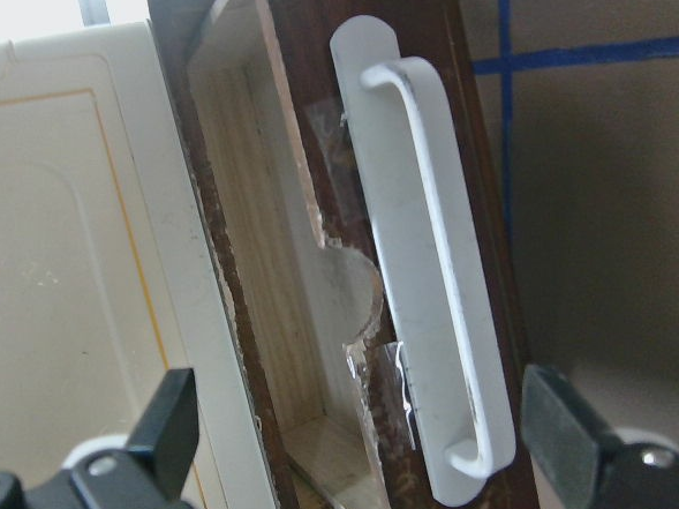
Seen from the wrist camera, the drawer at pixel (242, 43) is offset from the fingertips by 6.1 centimeters to the left.
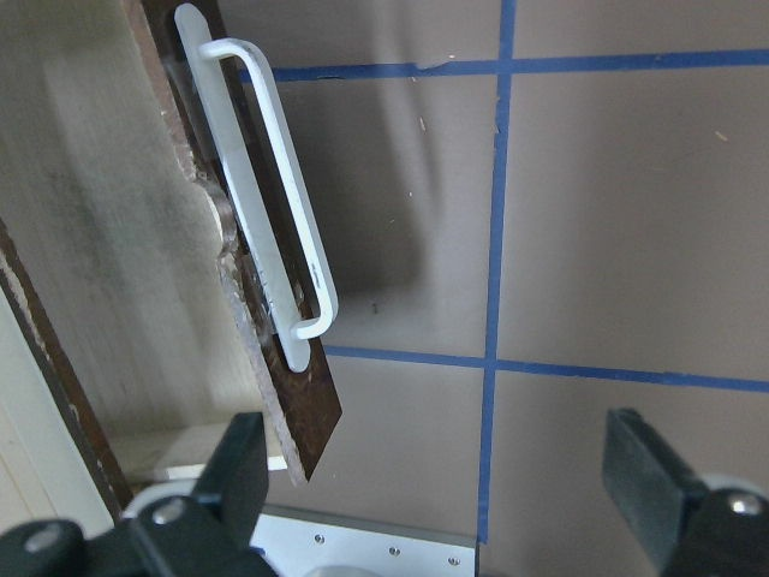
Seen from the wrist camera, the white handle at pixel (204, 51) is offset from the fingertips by 10.6 centimeters to the left.
